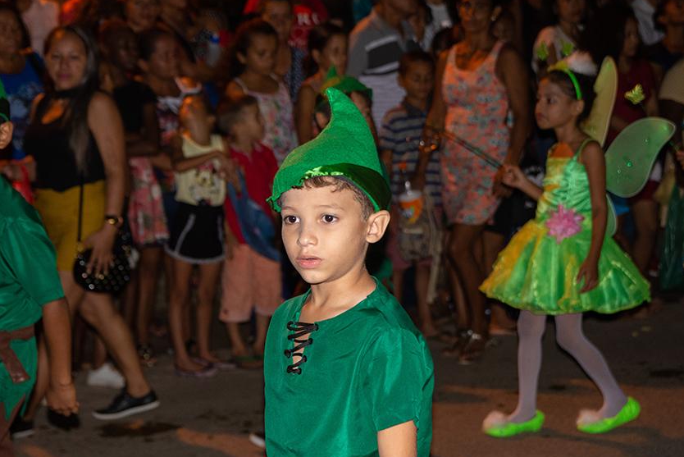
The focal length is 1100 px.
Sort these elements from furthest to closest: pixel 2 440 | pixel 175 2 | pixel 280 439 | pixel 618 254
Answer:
pixel 175 2 → pixel 618 254 → pixel 2 440 → pixel 280 439

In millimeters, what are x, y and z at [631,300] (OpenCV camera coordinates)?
(1401, 349, 5355)

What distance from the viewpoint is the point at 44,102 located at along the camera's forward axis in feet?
18.2

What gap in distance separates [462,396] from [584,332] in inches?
60.3

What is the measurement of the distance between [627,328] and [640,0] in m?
3.86

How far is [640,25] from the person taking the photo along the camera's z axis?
9719 millimetres

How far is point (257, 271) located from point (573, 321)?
2.06m

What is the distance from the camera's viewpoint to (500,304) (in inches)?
287

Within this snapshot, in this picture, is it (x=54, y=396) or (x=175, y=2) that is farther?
(x=175, y=2)

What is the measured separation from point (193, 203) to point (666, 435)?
2893 millimetres

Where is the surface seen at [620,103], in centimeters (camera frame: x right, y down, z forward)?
(192, -86, 761)

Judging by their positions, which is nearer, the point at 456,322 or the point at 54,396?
the point at 54,396

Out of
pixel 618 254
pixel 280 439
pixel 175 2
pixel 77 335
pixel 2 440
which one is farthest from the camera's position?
pixel 175 2

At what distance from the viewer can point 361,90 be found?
17.8 feet

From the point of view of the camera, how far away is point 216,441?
5404 mm

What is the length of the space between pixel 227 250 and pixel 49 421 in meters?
1.50

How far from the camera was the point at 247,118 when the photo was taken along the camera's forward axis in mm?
6390

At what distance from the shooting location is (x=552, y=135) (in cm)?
732

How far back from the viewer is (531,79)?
7730 mm

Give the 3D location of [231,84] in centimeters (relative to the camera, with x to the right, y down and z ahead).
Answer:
(-67, -88, 674)

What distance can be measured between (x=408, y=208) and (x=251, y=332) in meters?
1.42

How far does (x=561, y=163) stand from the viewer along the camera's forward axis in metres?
5.41

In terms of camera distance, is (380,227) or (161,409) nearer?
(380,227)
